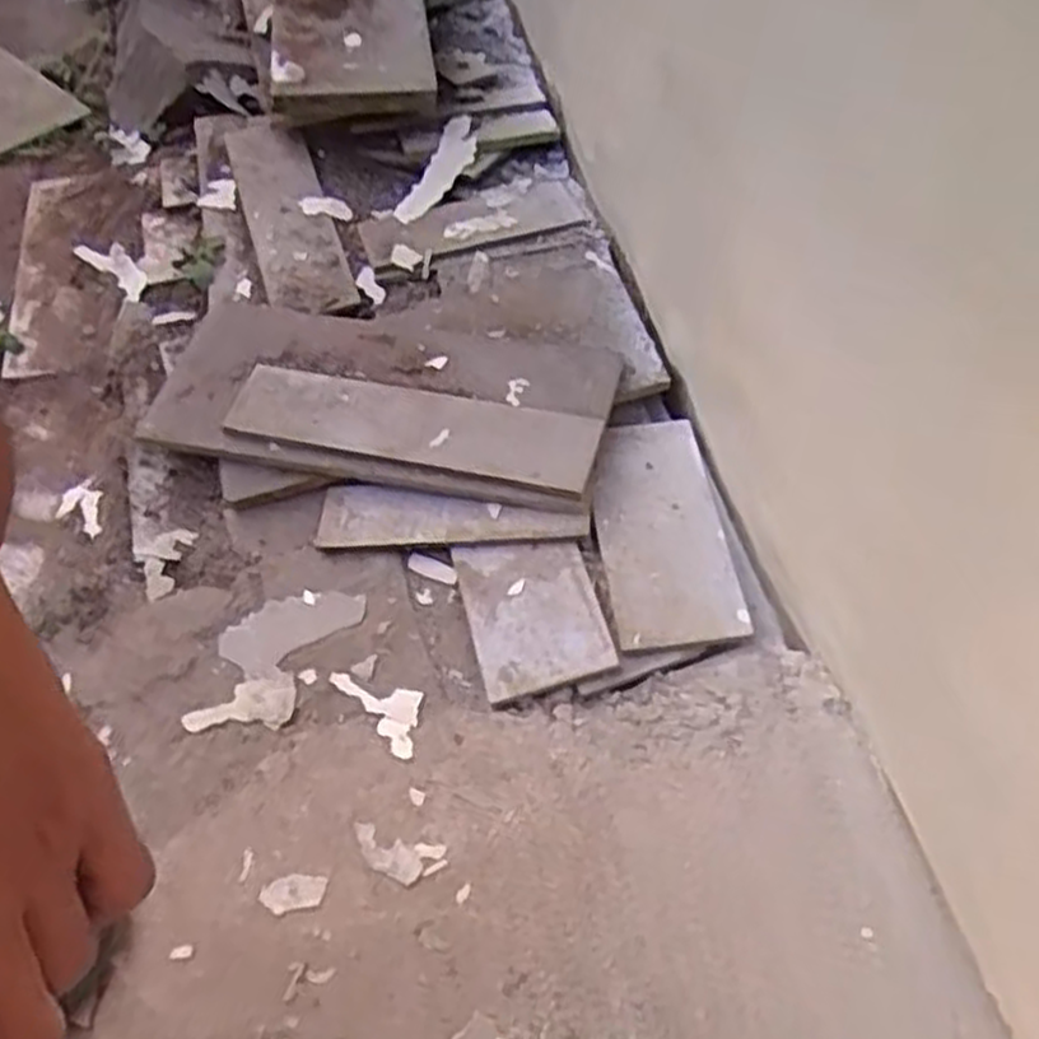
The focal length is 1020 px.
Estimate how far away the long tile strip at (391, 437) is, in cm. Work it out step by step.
Edge pixels: (240, 391), (592, 463)
True span: about 26.4 cm
Span in the image = sqrt((592 - 240)^2 + (463 - 391)^2) = 359 px
Depth = focal length * true span / span in the image = 1020 * 26.4 / 359 = 75.0 cm
